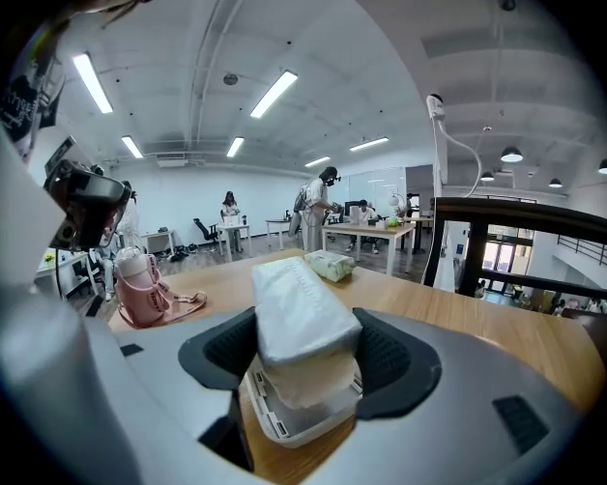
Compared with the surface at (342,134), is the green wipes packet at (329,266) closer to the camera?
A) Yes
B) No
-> A
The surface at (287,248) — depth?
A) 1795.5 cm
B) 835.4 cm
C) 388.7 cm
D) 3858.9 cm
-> C
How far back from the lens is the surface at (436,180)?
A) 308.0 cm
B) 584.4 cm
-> A
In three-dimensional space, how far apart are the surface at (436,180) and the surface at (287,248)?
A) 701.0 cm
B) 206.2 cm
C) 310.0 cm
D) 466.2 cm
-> D
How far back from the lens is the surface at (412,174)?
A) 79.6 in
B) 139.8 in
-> B
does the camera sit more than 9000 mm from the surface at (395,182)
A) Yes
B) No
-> B
